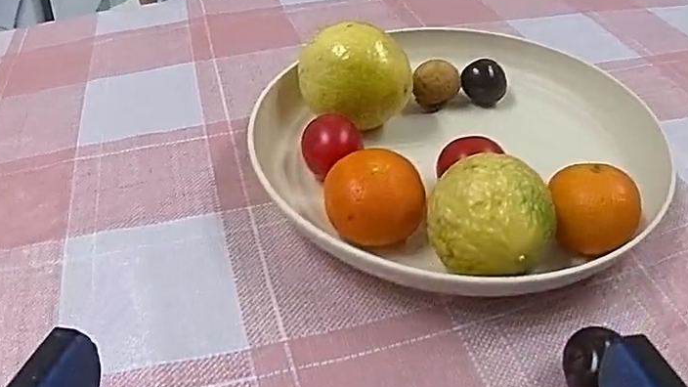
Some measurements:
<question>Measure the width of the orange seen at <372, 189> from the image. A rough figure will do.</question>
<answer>My estimate is 4 cm.</answer>
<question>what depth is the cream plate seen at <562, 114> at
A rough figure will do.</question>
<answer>Approximately 31 cm.</answer>
